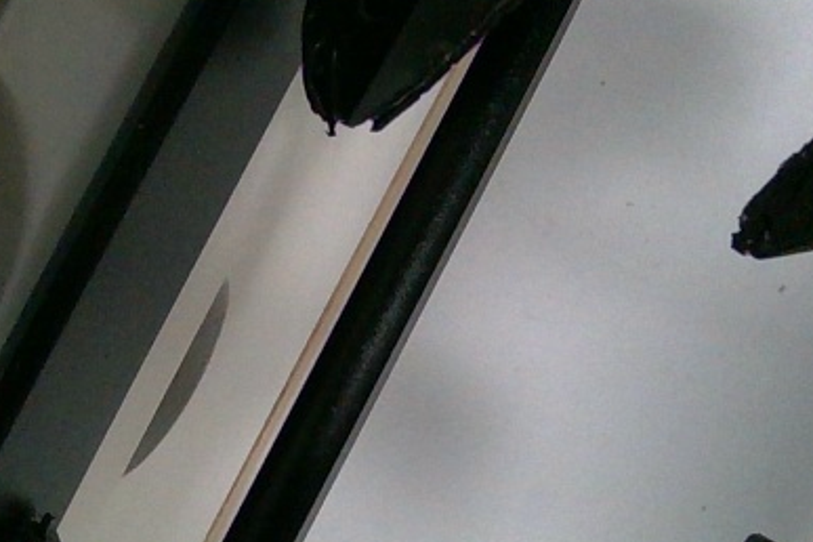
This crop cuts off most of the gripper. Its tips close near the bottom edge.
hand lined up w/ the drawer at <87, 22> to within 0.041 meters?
No.
